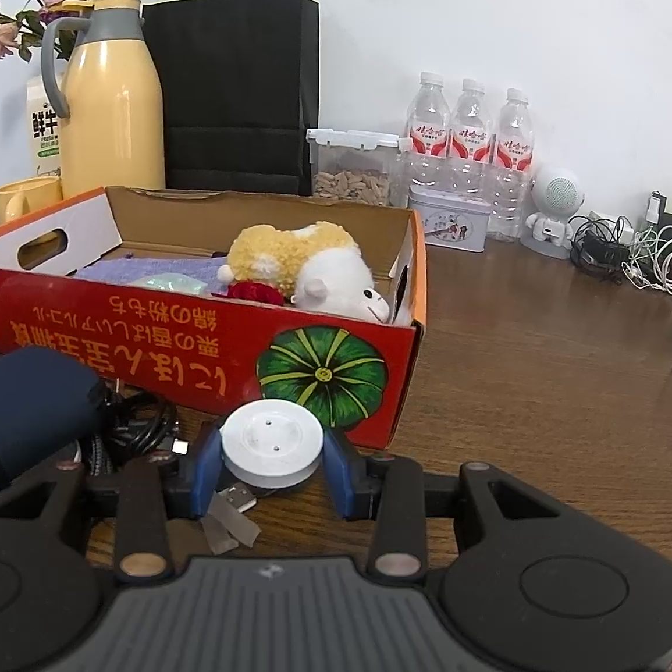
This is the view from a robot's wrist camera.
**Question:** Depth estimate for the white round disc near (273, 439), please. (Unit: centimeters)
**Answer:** 11.9

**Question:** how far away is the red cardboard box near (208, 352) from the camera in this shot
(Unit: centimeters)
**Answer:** 20.4

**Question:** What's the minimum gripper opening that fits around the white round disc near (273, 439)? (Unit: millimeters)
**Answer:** 28

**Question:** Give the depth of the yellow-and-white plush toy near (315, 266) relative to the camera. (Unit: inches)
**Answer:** 11.6

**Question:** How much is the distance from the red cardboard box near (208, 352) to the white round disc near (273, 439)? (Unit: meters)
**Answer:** 0.094

